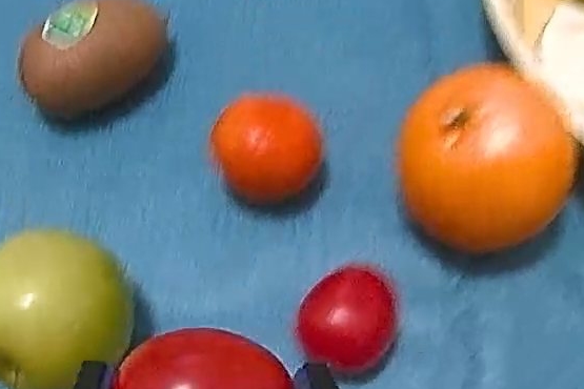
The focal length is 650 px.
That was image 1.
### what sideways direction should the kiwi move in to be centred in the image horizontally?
right

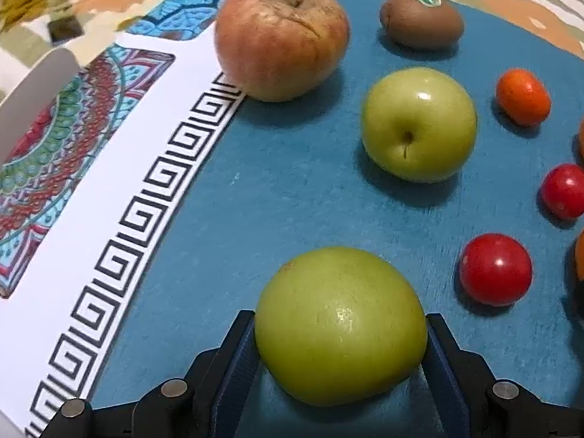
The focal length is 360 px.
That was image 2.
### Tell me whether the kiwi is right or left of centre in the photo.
right

